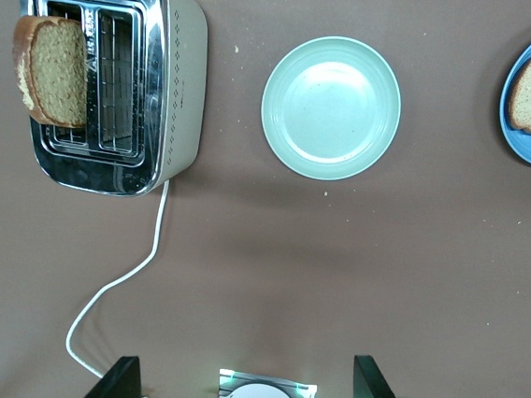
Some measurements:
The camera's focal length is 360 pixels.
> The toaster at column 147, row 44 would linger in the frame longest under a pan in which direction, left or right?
left
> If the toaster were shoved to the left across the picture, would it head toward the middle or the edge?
the edge
